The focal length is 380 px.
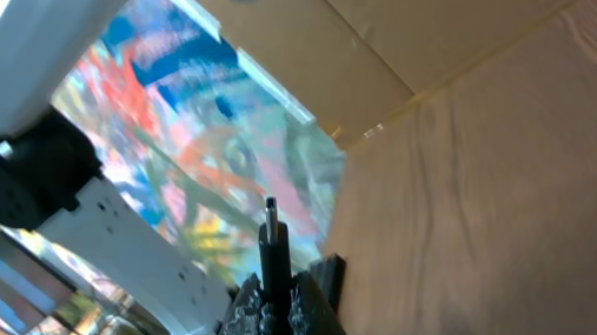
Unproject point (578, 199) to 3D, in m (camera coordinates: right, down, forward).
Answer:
(0.271, 0.031, 0.391)

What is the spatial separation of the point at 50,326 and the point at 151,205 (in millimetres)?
1299

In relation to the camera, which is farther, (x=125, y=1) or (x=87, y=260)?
(x=87, y=260)

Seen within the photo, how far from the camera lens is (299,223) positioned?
3.710 ft

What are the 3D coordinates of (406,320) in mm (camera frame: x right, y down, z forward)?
(122, 173, 443)

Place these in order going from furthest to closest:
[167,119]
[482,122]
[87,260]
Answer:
[167,119]
[482,122]
[87,260]

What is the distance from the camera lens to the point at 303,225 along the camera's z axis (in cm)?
112.5

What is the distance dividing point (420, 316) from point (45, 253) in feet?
5.224

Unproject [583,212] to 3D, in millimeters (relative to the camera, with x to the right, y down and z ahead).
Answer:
(267, 42, 380)

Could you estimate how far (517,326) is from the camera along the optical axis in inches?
13.77

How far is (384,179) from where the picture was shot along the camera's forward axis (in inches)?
27.21

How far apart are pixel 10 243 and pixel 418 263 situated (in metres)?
1.648

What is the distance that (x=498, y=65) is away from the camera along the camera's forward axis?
664mm

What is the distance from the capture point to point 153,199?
1247mm

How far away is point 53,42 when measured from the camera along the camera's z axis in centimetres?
23.3

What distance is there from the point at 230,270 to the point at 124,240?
1.099 m

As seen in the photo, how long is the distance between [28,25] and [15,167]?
12.4cm

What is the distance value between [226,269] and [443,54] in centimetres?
103.7

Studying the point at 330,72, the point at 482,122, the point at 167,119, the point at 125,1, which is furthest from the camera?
the point at 167,119

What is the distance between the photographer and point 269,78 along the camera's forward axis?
859mm

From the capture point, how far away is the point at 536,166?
1.504 feet

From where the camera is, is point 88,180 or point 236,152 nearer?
point 88,180

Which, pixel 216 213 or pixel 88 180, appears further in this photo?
pixel 216 213
